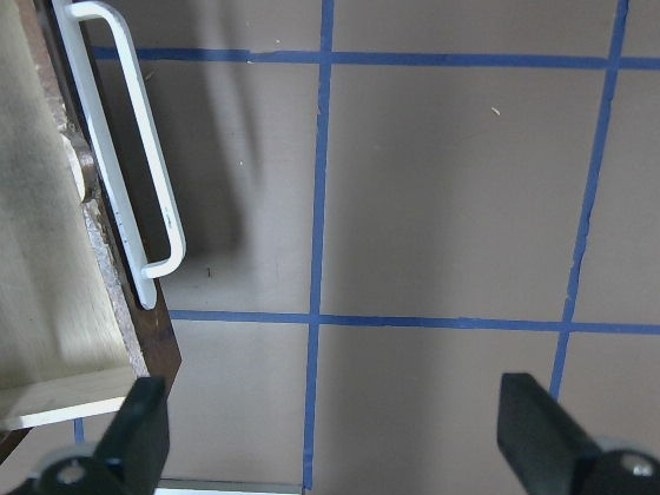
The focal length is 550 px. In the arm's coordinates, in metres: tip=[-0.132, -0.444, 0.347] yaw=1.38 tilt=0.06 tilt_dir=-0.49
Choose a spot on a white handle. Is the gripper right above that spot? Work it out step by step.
White handle: at (68, 13)
Spot straight below the gripper: (320, 194)
Gap right in the picture ≈ -0.147 m
Gap up in the picture ≈ 0.132 m
Picture right, in the arm's axes = (cos(yaw), sin(yaw)) = (cos(1.38), sin(1.38)) = (0.190, 0.982)
Picture up, in the arm's axes = (-sin(yaw), cos(yaw)) = (-0.982, 0.190)
Move = gap right × picture right + gap up × picture up = -0.147 × (0.190, 0.982) + 0.132 × (-0.982, 0.190) = (-0.158, -0.119) m
Goal = tip + move = (-0.132, -0.444) + (-0.158, -0.119) = (-0.290, -0.563) m
Distance to move = √((-0.158)² + (-0.119)²) = 0.198 m
Lined up (within 0.02 m)? 0.198 ≥ 0.02, so no
